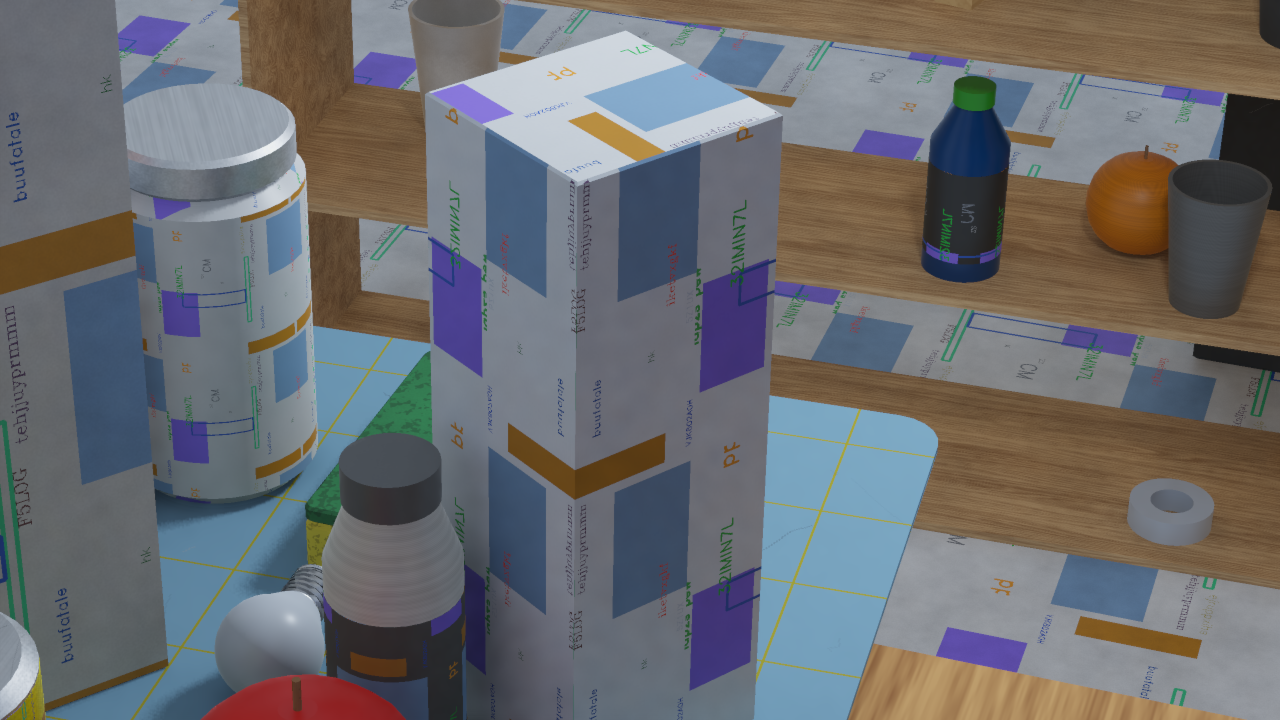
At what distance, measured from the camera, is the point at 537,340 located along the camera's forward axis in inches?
32.22

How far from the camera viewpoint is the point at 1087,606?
6.861 ft

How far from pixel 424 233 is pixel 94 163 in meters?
1.718

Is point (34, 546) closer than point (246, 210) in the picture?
Yes

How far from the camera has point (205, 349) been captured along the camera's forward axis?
0.989 metres

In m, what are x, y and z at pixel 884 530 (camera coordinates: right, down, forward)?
(0.086, 0.060, 1.022)

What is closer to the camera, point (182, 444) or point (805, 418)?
point (182, 444)

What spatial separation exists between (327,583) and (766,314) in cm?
15.3

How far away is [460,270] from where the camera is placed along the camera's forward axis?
84.0cm

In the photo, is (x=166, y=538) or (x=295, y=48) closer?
(x=166, y=538)

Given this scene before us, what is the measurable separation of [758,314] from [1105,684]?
1224 millimetres

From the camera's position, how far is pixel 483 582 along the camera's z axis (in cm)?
88.7

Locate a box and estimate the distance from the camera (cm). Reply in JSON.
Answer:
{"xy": [604, 379], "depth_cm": 81.6}

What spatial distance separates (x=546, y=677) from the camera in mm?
874

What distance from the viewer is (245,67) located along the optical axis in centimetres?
213.3

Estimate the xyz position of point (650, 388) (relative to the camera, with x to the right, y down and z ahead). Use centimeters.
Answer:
(0.3, 0.8, 83.0)

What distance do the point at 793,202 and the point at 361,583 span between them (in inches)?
53.88

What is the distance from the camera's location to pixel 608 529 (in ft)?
2.768

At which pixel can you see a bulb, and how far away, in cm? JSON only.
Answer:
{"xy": [274, 633], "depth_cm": 91.0}
